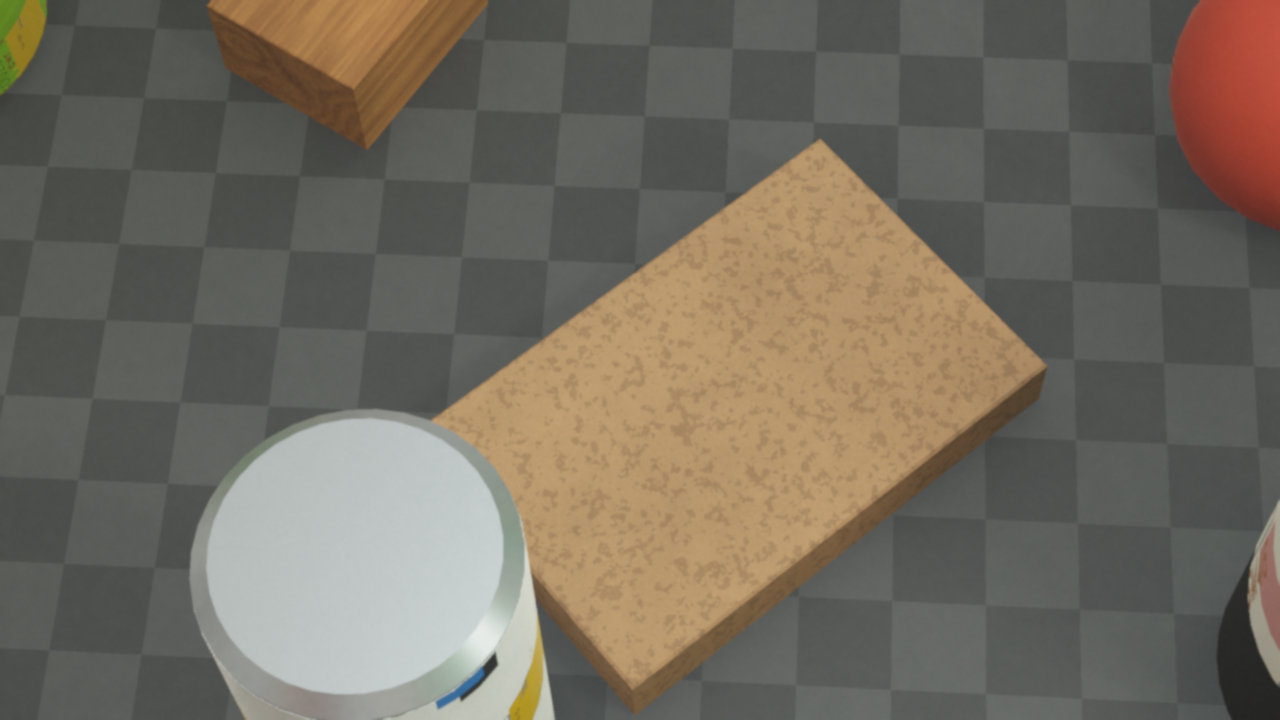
Q: I'd like the distance from the camera to the point at (671, 298).
A) 0.273 m
B) 0.632 m
C) 0.415 m
D) 0.179 m
A: B
Q: does the camera sit more than 0.49 m from the point at (397, 401)
A) Yes
B) No
A: A
Q: Please tell me the depth of the box at (739, 418) as seen from the camera.
A) 0.616 m
B) 2.322 m
C) 0.959 m
D) 1.492 m
A: A
Q: I want to know how far the point at (589, 85) is from the camera.
A) 0.684 m
B) 1.274 m
A: A
